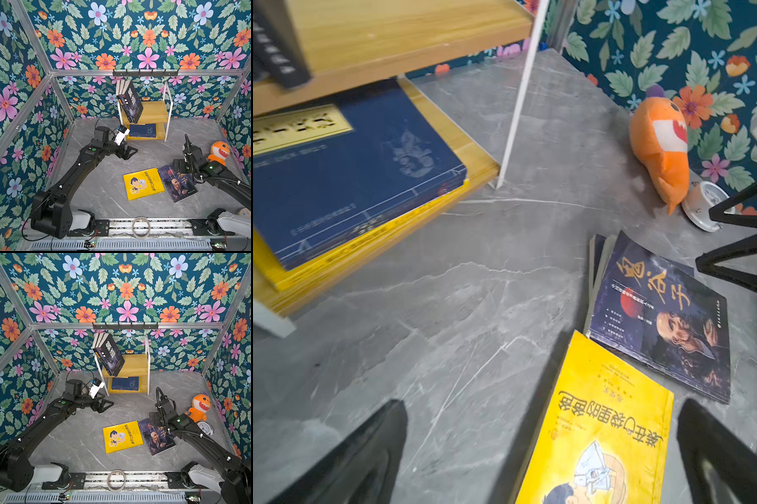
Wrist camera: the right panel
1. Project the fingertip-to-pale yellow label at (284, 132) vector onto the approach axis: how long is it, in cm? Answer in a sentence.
Moving straight along its axis, the tool tip reaches the level of the pale yellow label at (284, 132) after 20.7 cm.
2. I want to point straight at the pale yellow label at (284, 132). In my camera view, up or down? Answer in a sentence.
Going by the hand-eye camera, the hand must shift toward the pale yellow label at (284, 132) up.
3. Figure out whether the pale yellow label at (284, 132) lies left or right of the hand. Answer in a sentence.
Relative to the end effector, the pale yellow label at (284, 132) falls on the left.
